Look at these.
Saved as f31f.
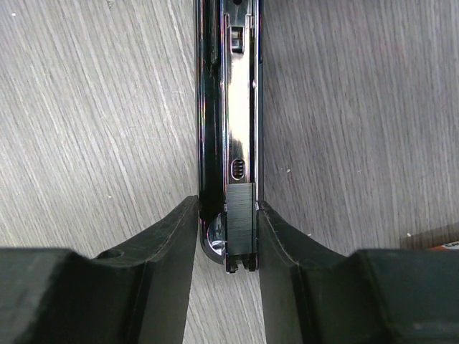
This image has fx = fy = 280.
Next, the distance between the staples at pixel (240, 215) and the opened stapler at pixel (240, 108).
Around 54 mm.
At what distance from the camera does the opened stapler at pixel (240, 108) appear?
Around 137 mm.
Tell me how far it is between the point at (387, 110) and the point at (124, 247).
Close to 143 mm.
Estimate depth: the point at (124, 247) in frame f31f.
Around 84 mm.
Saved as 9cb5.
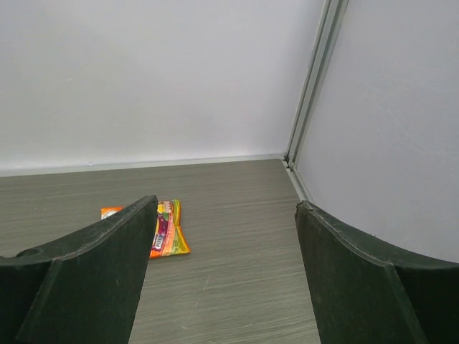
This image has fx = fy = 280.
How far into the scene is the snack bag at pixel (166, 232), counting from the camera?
It's roughly 527 mm from the lens.
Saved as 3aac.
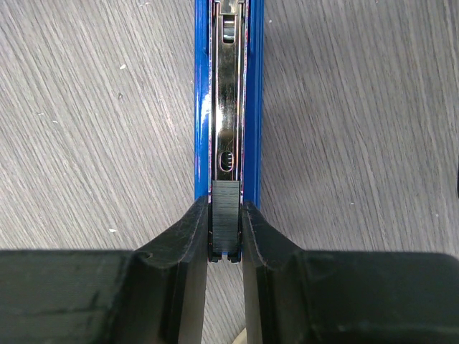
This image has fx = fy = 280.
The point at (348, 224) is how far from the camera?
162 mm or so.
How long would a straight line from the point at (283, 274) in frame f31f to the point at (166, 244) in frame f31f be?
That's roughly 36 mm.
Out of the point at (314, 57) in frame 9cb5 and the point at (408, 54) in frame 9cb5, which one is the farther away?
The point at (314, 57) in frame 9cb5, by depth.
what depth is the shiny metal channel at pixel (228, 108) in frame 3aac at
Maybe 122 mm.
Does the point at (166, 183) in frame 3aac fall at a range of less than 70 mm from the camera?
No
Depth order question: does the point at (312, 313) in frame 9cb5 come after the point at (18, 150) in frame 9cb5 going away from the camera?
No
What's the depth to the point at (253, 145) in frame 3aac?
141 mm or so.
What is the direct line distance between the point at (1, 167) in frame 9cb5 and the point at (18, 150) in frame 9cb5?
Just about 66 mm.
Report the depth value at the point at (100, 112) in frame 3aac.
Around 152 mm.
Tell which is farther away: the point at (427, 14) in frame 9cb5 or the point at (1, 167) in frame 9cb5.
The point at (1, 167) in frame 9cb5, by depth.
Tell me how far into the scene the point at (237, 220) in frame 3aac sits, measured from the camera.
The point at (237, 220) in frame 3aac sits about 130 mm away.
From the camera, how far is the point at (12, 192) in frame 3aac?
It's roughly 167 mm from the lens.
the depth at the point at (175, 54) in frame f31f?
Its depth is about 146 mm.
